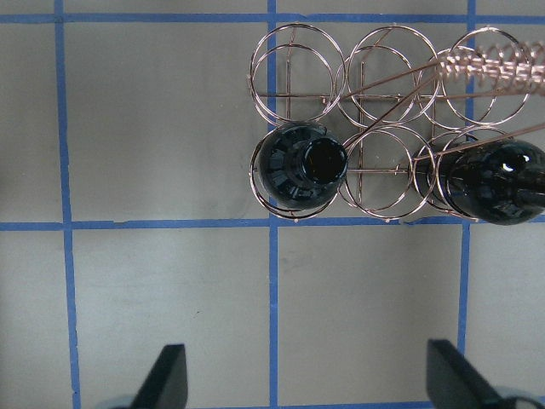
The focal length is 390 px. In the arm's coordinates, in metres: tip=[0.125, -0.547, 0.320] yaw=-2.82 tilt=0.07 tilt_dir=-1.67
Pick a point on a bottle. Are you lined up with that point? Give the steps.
Bottle: at (303, 162)
Spot straight below the gripper: (277, 244)
Error right in the picture ≈ 0.007 m
Error up in the picture ≈ 0.081 m
Picture right, in the arm's axes = (cos(yaw), sin(yaw)) = (cos(-2.82), sin(-2.82)) = (-0.949, -0.316)
Picture up, in the arm's axes = (-sin(yaw), cos(yaw)) = (0.316, -0.949)
Move = error right * picture right + error up * picture up = 0.007 * (-0.949, -0.316) + 0.081 * (0.316, -0.949) = (0.019, -0.079) m
Target = tip + move = (0.125, -0.547) + (0.019, -0.079) = (0.144, -0.626) m
Length of the move = sqrt(0.019^2 + (-0.079)^2) = 0.081 m
Lined up (within 0.02 m)? 0.081 >= 0.02, so no
